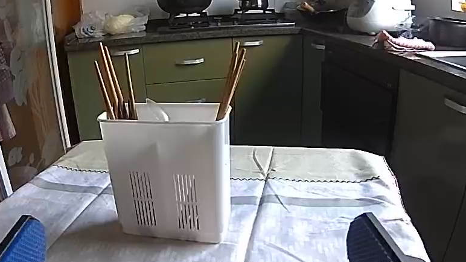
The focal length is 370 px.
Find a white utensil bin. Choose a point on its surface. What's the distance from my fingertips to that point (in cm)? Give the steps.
Where the fingertips would meet: at (194, 221), depth ≈ 12.9 cm
White utensil bin: at (169, 171), depth ≈ 40.6 cm
Ahead = object depth - fingertip depth = 40.6 - 12.9 = 27.7 cm
Right of the fingertips ≈ -2.5 cm
Down from the fingertips ≈ 2.1 cm
Distance = √(ahead² + right² + down²) = √(27.7² + (-2.5)² + 2.1²) = 27.9 cm
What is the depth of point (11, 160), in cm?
112.3
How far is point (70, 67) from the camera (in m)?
1.882
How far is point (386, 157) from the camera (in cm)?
121.8
